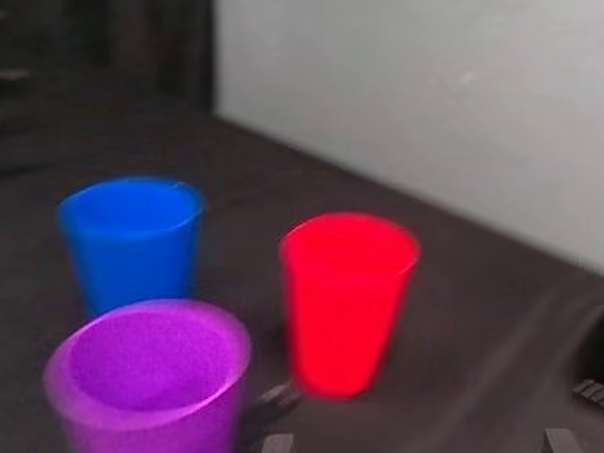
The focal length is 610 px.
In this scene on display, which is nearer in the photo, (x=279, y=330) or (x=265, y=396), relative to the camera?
(x=265, y=396)

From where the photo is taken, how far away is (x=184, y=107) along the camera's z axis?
716mm

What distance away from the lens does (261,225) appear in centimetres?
48.7

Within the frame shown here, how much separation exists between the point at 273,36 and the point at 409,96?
258mm

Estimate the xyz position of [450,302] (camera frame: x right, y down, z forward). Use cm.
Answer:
(10.3, 5.3, 41.0)

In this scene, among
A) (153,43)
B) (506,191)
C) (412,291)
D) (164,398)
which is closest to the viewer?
(164,398)

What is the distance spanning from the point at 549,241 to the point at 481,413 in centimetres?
53.2

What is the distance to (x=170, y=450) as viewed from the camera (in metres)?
0.199

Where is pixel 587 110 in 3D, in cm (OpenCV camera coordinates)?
(34.5, -14.1, 70.3)

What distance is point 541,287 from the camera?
43.4 centimetres

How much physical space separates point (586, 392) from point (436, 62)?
58.6 centimetres

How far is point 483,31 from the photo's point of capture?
76.2 centimetres

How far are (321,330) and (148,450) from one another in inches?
4.63

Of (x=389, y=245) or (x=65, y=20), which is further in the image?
(x=65, y=20)

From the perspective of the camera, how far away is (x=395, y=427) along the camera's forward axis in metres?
0.305

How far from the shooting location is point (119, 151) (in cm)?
59.0

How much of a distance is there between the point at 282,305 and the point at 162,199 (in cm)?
10.1

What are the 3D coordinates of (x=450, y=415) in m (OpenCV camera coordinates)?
(0.080, 0.102, 0.315)

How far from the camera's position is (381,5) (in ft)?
2.778

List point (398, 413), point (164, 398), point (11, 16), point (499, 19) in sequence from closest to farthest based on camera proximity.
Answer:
point (164, 398)
point (398, 413)
point (499, 19)
point (11, 16)

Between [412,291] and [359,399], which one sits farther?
[412,291]

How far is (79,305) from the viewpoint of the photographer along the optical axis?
14.95 inches

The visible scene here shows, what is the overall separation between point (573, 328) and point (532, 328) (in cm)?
3.1
